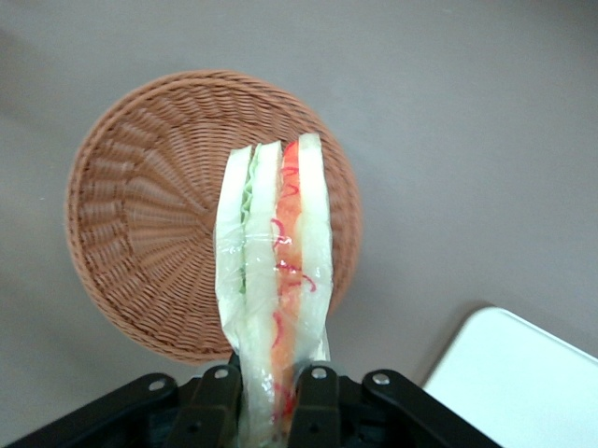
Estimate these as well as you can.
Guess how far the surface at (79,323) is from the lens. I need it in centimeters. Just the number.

42.9

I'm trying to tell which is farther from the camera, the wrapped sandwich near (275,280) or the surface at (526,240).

surface at (526,240)

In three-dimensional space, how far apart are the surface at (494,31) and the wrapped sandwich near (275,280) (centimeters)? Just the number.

38.2

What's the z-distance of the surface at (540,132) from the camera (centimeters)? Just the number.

38.2

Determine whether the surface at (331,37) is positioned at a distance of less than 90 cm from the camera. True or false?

true

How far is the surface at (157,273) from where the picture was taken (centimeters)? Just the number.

40.4

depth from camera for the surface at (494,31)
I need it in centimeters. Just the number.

36.9

